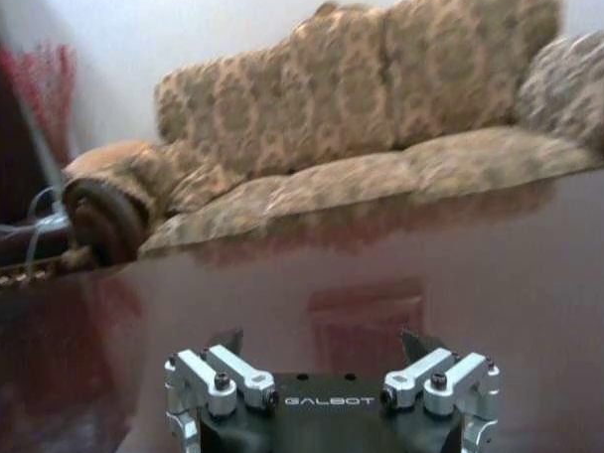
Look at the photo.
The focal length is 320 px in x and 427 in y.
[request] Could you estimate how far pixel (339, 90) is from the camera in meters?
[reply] 1.60 m
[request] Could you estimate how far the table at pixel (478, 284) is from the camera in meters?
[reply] 0.42 m
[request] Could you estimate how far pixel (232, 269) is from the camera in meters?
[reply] 0.69 m
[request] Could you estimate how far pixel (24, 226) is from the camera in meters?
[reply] 1.65 m
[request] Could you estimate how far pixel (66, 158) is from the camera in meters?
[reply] 2.11 m
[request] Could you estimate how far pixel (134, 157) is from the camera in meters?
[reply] 1.43 m
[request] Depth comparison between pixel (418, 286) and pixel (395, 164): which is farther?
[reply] Pixel (395, 164)
